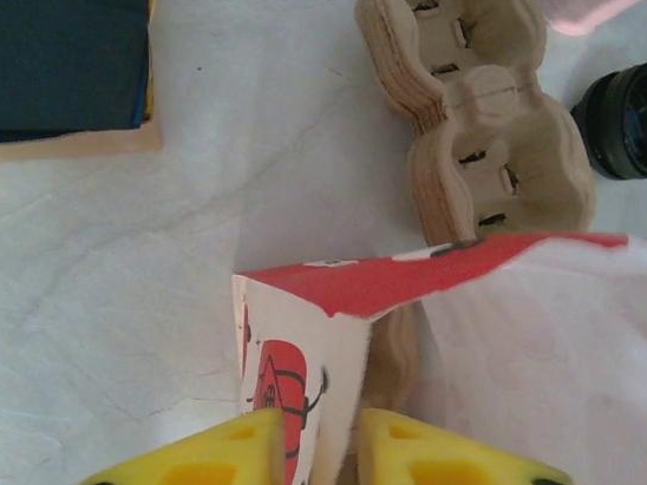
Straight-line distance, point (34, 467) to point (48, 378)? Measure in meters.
0.057 metres

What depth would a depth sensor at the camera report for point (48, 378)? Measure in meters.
0.292 metres

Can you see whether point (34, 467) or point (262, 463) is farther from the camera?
Point (34, 467)

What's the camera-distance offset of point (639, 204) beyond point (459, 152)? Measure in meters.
0.103 metres

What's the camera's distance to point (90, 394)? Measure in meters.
0.298 metres

